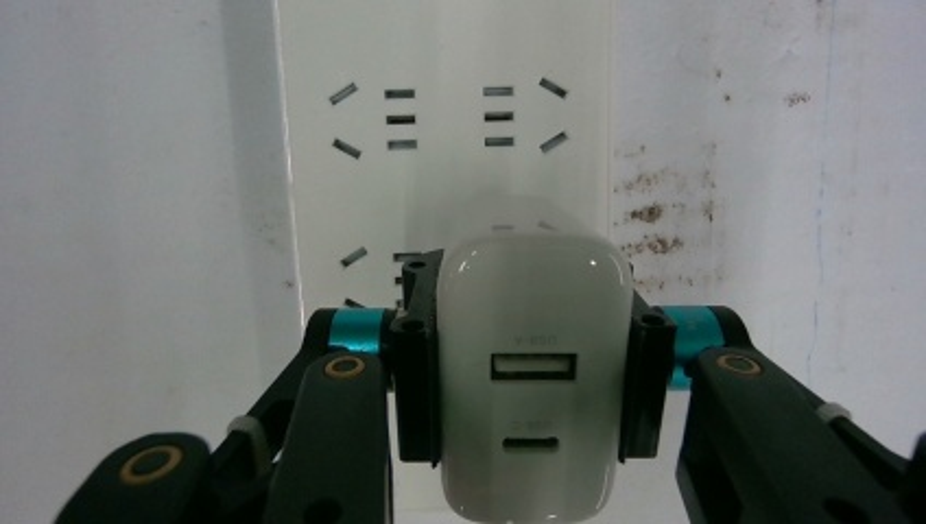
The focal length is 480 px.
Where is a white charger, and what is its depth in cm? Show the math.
Location: (536, 287)
Opposite edges: (440, 360), (625, 360)
Size in the image = 625 - 440 = 185 px
Real size ≈ 3.0 cm
Distance = focal length * real size / size in the image = 480 * 3.0 / 185 = 7.8 cm
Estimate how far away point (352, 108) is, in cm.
12.1
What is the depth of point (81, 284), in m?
0.15
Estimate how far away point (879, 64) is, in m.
0.15
